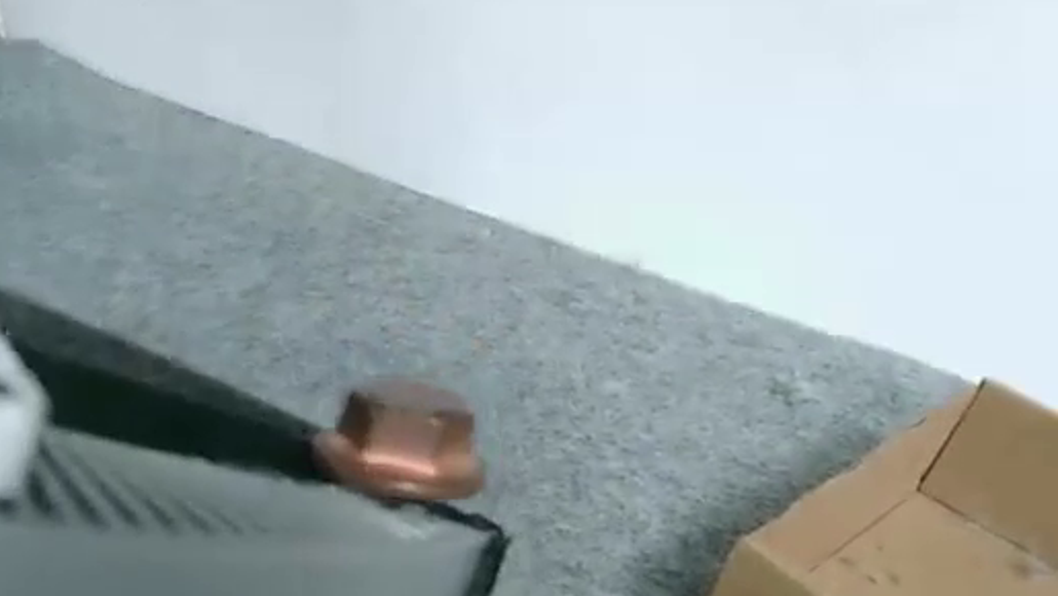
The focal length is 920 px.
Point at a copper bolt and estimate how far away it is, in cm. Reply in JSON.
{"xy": [403, 438], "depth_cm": 11.4}
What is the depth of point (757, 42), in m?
0.413
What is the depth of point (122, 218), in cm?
47.6
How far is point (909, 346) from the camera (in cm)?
43.6
